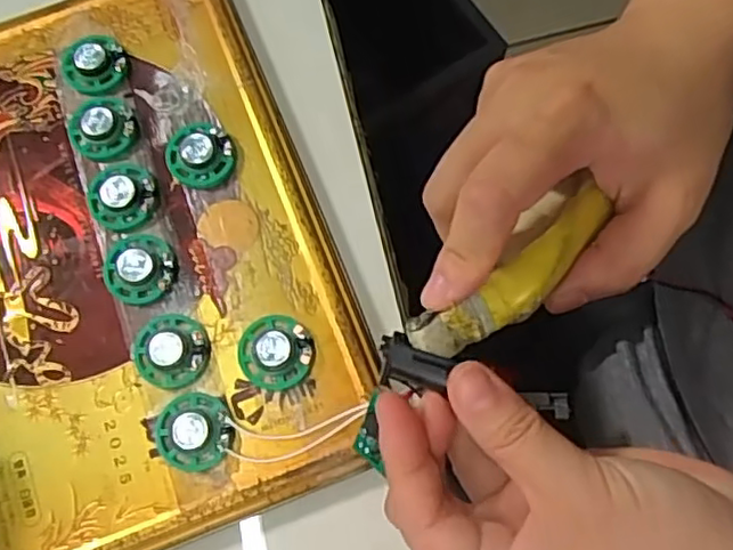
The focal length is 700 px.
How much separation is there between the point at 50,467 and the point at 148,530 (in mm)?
44

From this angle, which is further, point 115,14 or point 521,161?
point 115,14

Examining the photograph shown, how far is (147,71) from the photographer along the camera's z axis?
0.304 metres

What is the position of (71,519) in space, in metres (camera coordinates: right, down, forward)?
(-0.107, 0.089, 0.251)

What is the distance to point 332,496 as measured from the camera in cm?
26.4

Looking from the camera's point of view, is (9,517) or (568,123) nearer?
(568,123)

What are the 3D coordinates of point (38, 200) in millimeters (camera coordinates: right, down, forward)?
(-137, -31, 287)

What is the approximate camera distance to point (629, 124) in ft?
0.673

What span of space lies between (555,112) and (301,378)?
0.130 metres

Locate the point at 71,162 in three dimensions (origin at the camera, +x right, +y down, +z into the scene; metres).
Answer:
(-0.124, -0.047, 0.291)

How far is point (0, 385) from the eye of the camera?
0.869 feet

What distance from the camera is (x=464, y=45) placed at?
854 millimetres

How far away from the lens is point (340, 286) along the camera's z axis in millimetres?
274

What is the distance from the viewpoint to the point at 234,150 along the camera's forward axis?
0.946 ft

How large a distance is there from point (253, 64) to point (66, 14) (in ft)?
0.299

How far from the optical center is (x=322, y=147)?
12.20 inches

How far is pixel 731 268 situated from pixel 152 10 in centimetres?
26.1

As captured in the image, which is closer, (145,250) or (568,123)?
(568,123)

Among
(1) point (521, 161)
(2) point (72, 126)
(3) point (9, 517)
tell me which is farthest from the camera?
(2) point (72, 126)

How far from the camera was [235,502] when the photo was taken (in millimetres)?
252

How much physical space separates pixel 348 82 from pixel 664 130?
6.22 inches

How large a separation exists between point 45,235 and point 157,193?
1.95 inches

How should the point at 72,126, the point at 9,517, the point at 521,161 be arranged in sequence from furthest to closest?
the point at 72,126
the point at 9,517
the point at 521,161
